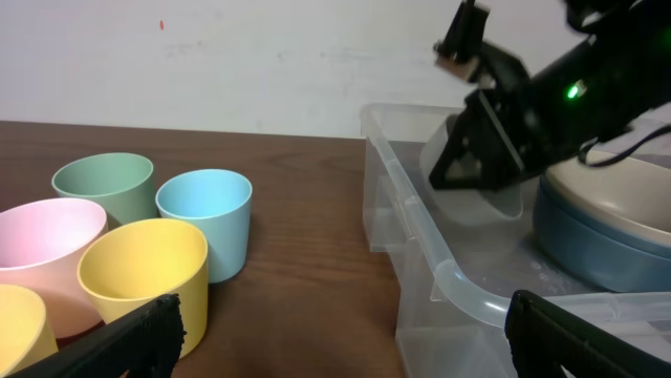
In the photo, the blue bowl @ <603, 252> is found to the right of the gripper.
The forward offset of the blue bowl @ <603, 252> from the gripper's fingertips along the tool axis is 6.9 in.
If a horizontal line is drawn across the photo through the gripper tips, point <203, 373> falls below it.
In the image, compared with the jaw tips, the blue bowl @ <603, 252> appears higher.
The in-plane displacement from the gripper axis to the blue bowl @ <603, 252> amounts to 9.3 in right and 4.3 in down.
